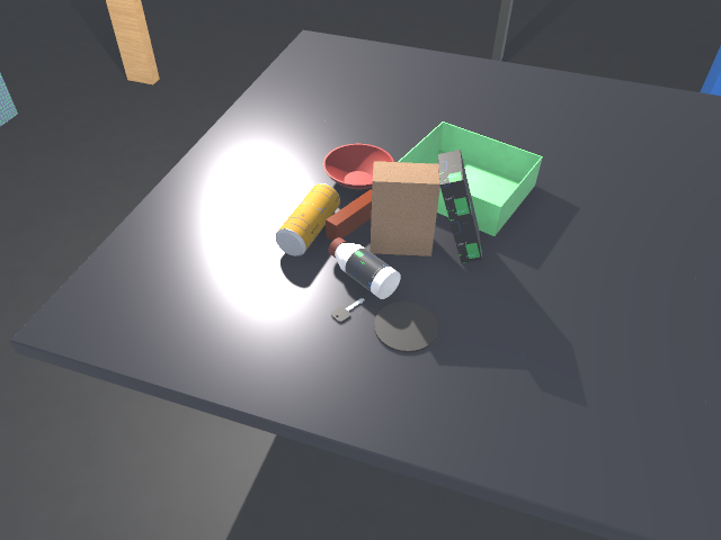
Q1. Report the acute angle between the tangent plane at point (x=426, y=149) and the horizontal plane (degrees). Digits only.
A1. 90

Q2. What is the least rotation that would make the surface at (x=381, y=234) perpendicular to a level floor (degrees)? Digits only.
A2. 0

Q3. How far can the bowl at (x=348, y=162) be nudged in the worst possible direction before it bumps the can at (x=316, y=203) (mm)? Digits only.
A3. 28

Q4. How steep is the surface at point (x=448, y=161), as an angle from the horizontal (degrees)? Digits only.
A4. 18

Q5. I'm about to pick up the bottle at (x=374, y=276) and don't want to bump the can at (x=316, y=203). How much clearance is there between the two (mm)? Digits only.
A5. 33

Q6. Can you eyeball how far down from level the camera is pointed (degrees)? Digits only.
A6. 45

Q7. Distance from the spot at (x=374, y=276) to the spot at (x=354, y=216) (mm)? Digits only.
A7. 150

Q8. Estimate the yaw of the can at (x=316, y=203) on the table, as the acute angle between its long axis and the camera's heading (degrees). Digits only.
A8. 23

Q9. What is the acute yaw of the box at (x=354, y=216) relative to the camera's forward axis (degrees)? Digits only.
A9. 41

